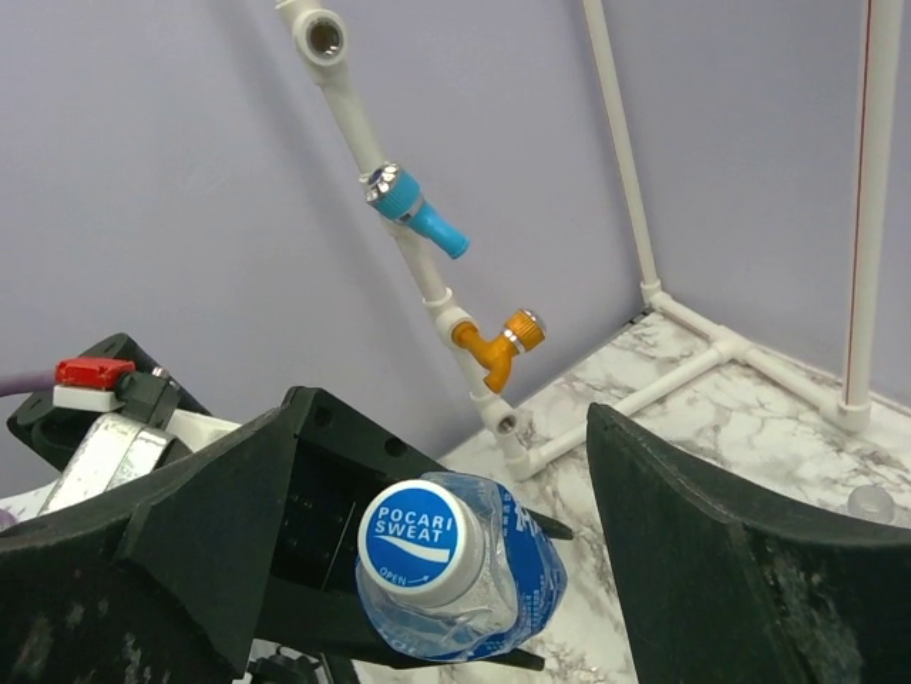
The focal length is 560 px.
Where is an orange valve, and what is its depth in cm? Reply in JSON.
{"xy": [523, 334], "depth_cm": 53.3}
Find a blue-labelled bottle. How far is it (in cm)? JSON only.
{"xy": [460, 576], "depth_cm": 14.1}
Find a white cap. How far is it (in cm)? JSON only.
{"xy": [419, 535], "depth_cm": 14.1}
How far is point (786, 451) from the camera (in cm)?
68.1
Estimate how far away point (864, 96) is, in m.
0.443
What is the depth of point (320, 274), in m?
0.704
